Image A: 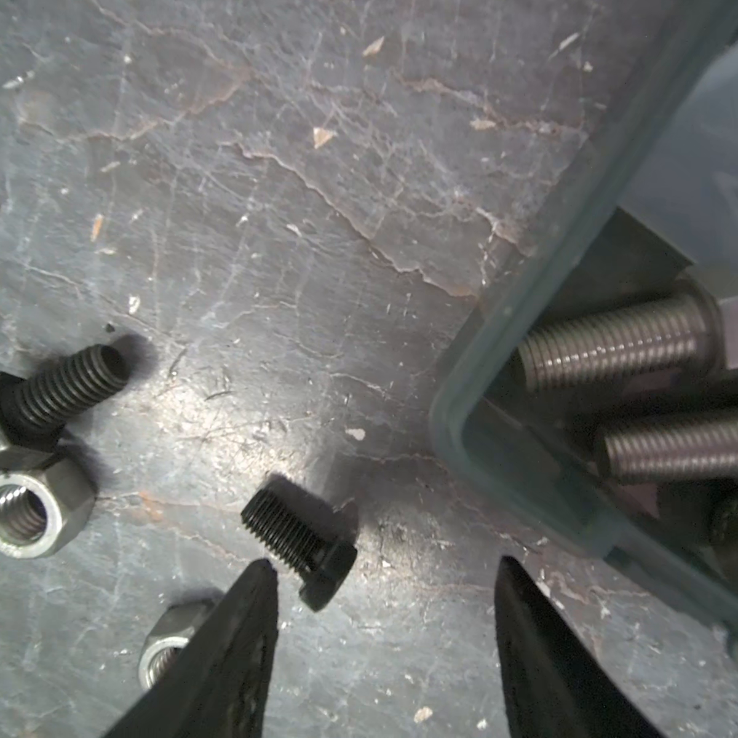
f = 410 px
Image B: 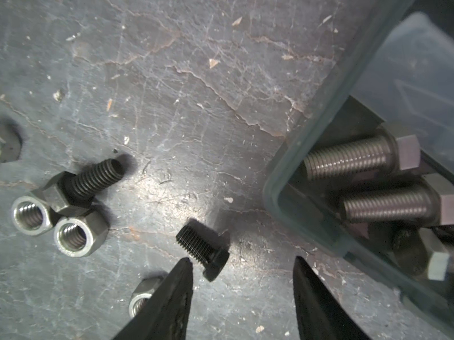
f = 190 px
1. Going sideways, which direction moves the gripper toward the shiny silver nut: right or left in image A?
left
